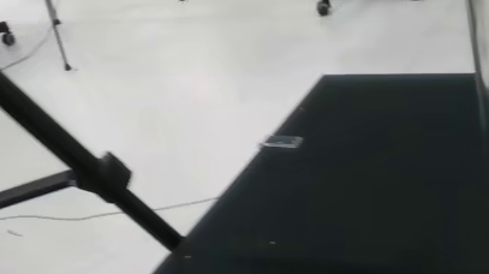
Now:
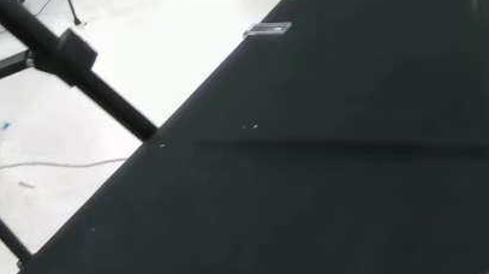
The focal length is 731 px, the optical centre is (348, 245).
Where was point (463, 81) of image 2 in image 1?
[456, 212]
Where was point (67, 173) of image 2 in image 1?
[58, 222]
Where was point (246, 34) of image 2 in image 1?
[262, 145]
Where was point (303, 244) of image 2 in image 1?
out of view
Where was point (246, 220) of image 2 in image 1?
out of view
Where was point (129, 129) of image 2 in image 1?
[156, 237]
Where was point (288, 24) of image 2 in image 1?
[300, 139]
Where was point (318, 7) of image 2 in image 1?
[325, 123]
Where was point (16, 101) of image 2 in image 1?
[6, 146]
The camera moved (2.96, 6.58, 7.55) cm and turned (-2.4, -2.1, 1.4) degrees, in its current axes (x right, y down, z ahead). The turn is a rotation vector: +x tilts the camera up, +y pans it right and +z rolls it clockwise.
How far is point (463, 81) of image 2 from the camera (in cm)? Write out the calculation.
Same point in image 1: (456, 212)
Lens distortion: small
With the camera's turn undone = (456, 212) rotated by (2.4, 2.1, -1.4) degrees = (483, 178)
Parallax in y = 178 - 81 = 97 px
Pixels from centre = 178 - 245 = -67 px
Depth = (focal length × move down - pixels from centre × move ahead) / parallax = (731 × 6.58 - (-67) × 7.55) / 97 = (4809.98 - (-505.85)) / 97 = 5315.83 / 97 = 54.8 cm
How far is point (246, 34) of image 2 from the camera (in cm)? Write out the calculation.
Same point in image 1: (262, 145)
Lens distortion: small
With the camera's turn undone = (262, 145) rotated by (2.4, 2.1, -1.4) degrees = (286, 116)
Parallax in y = 116 - 34 = 82 px
Pixels from centre = 116 - 245 = -129 px
Depth = (focal length × move down - pixels from centre × move ahead) / parallax = (731 × 6.58 - (-129) × 7.55) / 82 = (4809.98 - (-973.95)) / 82 = 5783.93 / 82 = 70.5 cm
